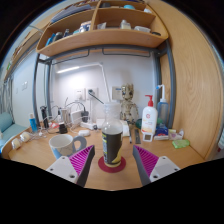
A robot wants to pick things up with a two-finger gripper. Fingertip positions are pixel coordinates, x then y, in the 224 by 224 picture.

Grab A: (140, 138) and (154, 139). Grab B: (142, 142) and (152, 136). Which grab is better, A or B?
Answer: A

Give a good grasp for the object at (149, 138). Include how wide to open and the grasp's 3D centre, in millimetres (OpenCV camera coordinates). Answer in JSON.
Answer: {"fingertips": [[140, 137], [153, 139]], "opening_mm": 64, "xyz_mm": [160, 125, 365]}

